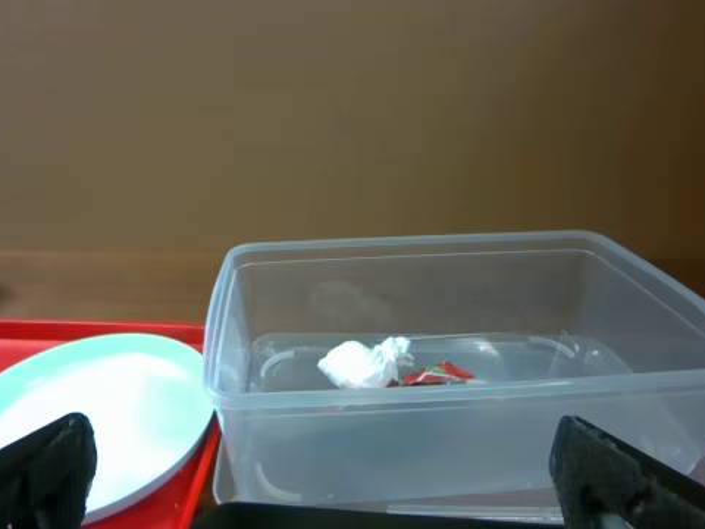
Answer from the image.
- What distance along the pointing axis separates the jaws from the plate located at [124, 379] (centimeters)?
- Roughly 23.8 centimeters ahead of the tips.
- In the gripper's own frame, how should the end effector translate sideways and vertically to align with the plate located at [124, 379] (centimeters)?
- It's 16.3 centimeters to the left and 17.6 centimeters down.
